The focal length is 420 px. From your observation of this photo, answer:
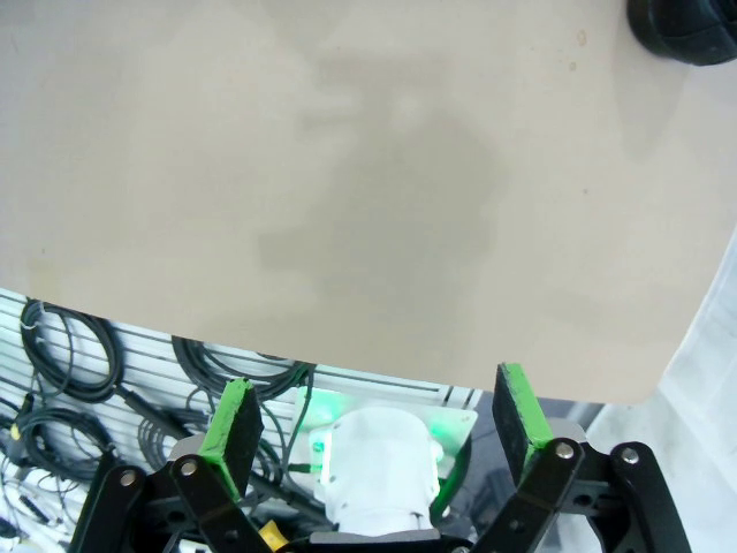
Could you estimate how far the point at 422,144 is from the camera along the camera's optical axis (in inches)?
9.91

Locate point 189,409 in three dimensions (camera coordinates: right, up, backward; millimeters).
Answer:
(-252, -171, -532)

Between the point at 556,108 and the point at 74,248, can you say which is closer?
the point at 556,108

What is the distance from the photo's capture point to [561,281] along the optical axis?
0.296 m

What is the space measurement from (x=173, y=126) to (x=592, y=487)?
0.286m

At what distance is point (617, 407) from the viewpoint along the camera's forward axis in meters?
1.404

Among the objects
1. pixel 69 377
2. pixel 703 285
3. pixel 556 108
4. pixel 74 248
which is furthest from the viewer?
pixel 69 377

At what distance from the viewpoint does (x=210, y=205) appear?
265mm

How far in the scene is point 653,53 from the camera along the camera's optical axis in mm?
216

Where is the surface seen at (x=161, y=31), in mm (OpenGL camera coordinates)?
(-134, 165, -210)

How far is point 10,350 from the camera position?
0.489 meters

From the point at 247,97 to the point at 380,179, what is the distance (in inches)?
3.95

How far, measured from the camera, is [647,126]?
24.2 centimetres

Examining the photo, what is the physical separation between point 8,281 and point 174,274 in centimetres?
19.3

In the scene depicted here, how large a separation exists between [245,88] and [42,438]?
72.7cm

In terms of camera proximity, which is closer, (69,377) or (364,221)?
(364,221)

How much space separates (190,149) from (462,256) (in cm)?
19.9

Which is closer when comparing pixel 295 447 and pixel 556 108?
pixel 556 108

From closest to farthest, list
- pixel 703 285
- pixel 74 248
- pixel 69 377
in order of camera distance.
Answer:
pixel 74 248, pixel 703 285, pixel 69 377

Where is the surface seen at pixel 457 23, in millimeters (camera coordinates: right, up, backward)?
(54, 161, -216)

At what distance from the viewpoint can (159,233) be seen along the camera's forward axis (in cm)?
27.2

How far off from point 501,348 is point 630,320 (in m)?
0.124

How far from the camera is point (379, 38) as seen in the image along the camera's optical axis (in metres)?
0.221
